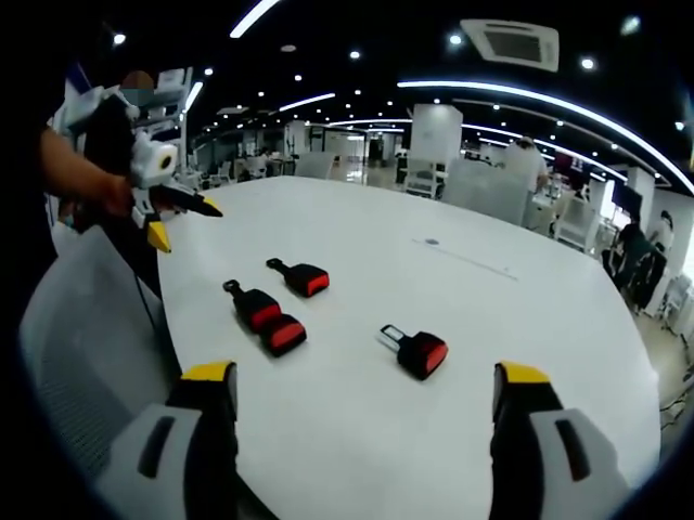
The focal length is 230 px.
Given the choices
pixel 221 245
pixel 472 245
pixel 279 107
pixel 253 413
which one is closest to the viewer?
pixel 253 413

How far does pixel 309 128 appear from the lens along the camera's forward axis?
5681 millimetres

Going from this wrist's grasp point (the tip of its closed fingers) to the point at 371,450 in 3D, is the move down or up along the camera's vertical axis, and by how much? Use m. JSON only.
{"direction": "down", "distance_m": 0.104}

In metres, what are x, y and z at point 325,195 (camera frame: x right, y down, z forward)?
(-0.140, -0.342, 1.066)

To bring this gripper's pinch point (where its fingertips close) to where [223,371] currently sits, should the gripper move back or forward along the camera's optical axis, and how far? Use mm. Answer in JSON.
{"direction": "back", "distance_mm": 37}

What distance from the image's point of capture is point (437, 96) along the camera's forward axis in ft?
13.244

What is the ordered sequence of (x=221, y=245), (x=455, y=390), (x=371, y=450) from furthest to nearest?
(x=221, y=245), (x=455, y=390), (x=371, y=450)

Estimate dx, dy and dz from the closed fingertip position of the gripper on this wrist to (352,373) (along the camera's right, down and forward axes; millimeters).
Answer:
(-6, 58, 113)

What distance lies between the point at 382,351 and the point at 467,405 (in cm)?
12.5

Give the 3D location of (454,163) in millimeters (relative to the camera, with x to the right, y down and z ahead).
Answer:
(543, -562, 1072)

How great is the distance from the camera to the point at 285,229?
2.065ft

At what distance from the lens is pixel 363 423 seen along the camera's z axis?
0.183m

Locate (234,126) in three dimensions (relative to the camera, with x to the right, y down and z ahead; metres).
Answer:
(-3.398, -3.974, 4.947)

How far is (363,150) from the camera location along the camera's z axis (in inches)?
231.98

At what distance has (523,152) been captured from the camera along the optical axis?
5.851 ft

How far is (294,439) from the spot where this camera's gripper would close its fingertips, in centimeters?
12.0

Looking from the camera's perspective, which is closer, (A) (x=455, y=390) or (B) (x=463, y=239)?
(A) (x=455, y=390)

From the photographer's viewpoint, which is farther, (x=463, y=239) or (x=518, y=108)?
(x=518, y=108)

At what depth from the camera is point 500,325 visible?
0.309 metres

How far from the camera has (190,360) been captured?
0.218 meters

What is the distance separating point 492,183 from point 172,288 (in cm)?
129.5

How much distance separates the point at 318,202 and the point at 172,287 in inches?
27.70

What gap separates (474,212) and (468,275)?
701 mm

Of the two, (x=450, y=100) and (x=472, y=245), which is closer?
(x=472, y=245)

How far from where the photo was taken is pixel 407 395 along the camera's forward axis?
0.211 meters

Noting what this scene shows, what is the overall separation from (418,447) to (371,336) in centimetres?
15.9

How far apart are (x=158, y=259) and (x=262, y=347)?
449 millimetres
